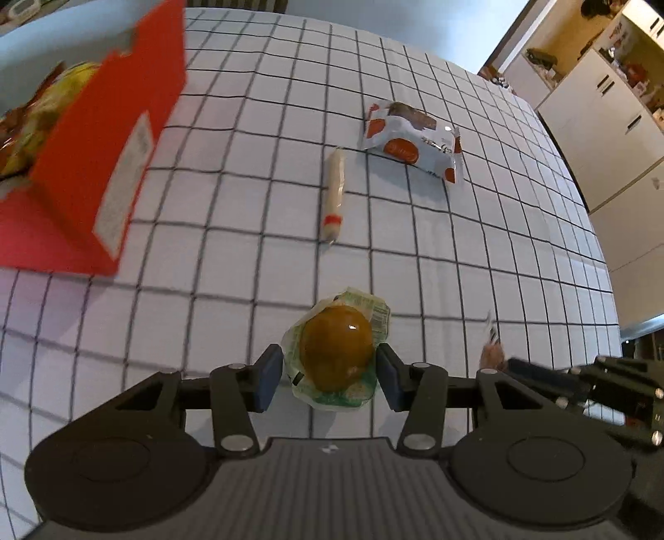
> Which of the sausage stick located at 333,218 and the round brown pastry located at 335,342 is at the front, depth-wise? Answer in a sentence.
Out of the sausage stick located at 333,218 and the round brown pastry located at 335,342, closest to the camera is the round brown pastry.
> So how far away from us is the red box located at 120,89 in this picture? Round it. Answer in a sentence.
Relative to the camera, the red box located at 120,89 sits at a depth of 12 centimetres.
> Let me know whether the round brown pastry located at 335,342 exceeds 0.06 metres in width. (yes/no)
No.
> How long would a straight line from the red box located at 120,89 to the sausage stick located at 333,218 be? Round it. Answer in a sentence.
The distance of the red box located at 120,89 from the sausage stick located at 333,218 is about 16 centimetres.
